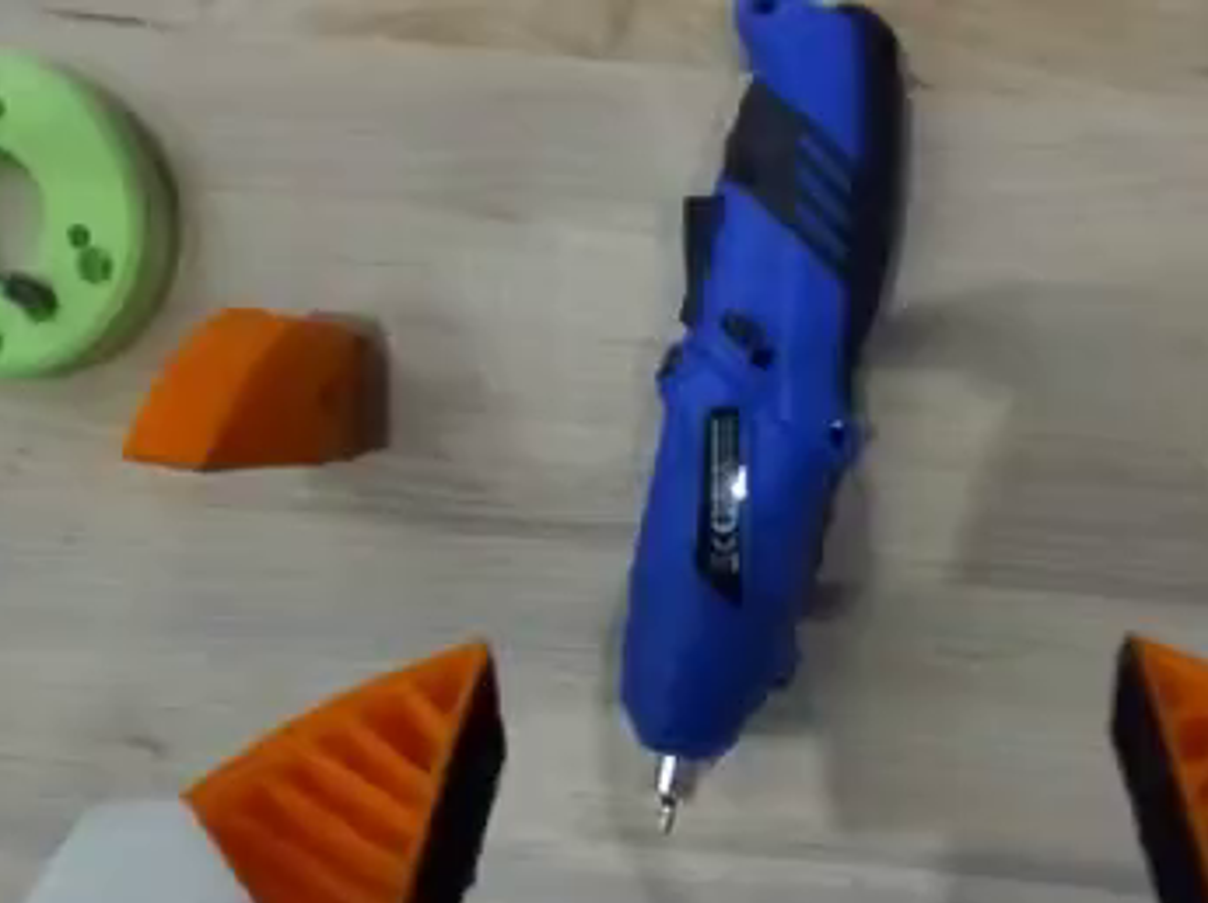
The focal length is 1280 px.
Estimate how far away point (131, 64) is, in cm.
36.5
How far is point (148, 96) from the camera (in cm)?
36.6
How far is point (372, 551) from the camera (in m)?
0.381
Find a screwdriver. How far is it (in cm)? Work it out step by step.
Position in the image: (761, 421)
Opposite edges: (659, 399), (859, 432)
Apparent size = √((859 - 659)² + (432 - 399)²) = 203 px
Real size ≈ 5.4 cm
Distance from the camera = focal length · real size / apparent size = 1280 · 5.4 / 203 = 34.0 cm
